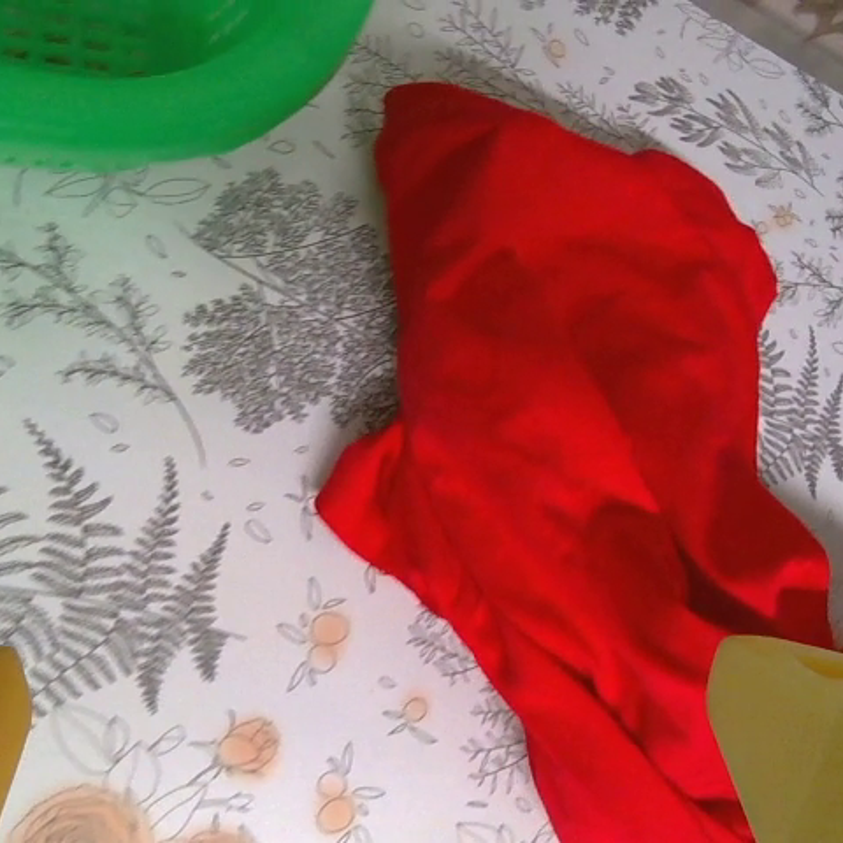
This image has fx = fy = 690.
Query: Which way, right or left, should you tell someone standing behind the camera and facing the same way to turn so the red cloth seen at (561, 490) is straight ahead?
Result: Right.
Query: To find the red cloth seen at (561, 490) in a copy of this photo flipped top-to-bottom, should you look on the right or left?
Result: Right.
